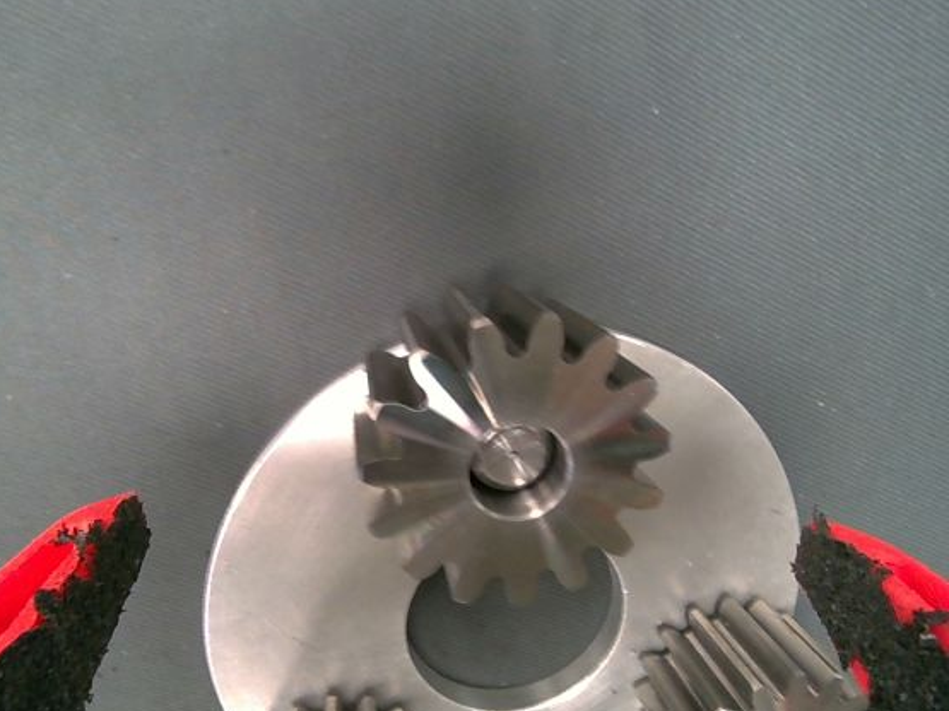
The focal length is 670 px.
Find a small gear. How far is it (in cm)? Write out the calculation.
Location: (506, 433)
Endpoints: (356, 446), (667, 446)
Size in the image = 667 − 356 = 311 px
True size ≈ 4.9 cm
Distance from the camera = focal length × true size / size in the image = 670 × 4.9 / 311 = 10.6 cm
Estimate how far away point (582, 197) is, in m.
0.133
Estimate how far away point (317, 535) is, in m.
0.136
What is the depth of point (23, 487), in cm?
13.4
